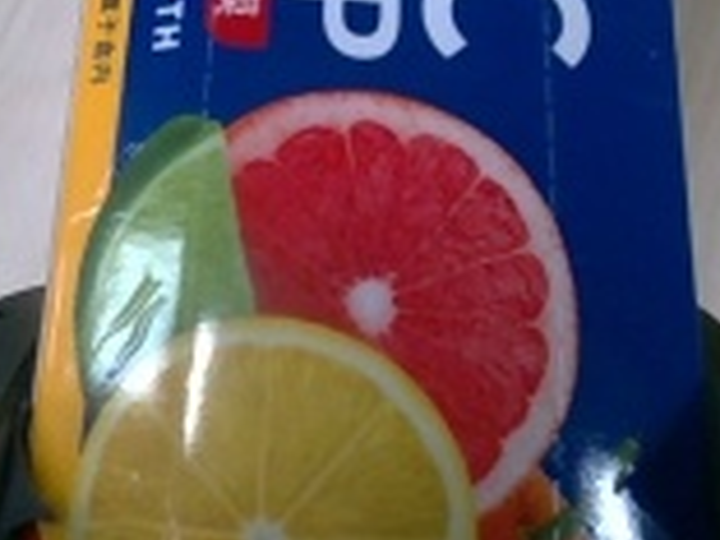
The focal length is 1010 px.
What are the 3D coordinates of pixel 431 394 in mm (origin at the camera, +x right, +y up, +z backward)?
(5, -10, -80)

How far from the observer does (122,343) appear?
78 millimetres

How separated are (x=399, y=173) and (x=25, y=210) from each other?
0.165 metres

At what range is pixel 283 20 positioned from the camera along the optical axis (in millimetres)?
89

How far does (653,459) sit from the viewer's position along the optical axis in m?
0.082

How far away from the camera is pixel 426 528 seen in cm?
7.7

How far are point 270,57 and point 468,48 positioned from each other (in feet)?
0.058

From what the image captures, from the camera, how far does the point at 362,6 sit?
90 mm

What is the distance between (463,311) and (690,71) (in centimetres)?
19.2

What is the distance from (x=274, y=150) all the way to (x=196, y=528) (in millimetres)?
32

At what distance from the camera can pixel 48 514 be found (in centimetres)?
7.5

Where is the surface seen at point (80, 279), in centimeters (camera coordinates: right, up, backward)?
(-2.3, -0.1, -8.0)

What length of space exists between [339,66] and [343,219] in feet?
0.047

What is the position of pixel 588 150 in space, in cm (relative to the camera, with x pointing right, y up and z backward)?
(1.9, 1.0, -8.9)

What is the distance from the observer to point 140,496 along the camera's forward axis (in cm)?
7.4

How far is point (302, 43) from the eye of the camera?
0.088 m

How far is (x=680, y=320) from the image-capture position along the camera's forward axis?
8.7 centimetres
